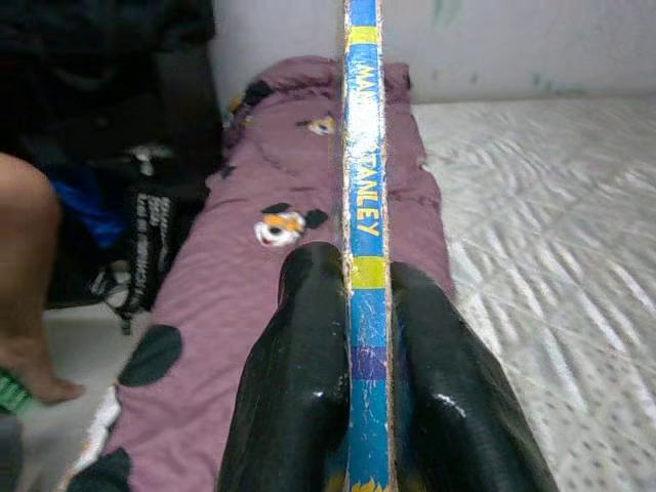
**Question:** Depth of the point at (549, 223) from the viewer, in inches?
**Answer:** 27.9 in

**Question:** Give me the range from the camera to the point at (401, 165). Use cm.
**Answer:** 85.8 cm

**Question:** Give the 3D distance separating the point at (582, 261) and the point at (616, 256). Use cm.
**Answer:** 5.8 cm

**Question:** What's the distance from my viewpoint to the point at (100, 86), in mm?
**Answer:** 895 mm

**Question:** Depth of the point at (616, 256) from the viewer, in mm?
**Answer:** 630 mm

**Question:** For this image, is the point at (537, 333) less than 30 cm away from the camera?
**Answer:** no

